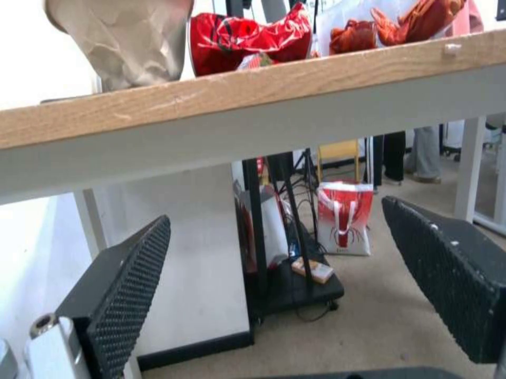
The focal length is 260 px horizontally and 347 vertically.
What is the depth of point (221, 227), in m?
0.923
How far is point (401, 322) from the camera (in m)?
1.023
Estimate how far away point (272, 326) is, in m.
1.101
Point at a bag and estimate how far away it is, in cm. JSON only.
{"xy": [345, 203], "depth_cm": 140.6}
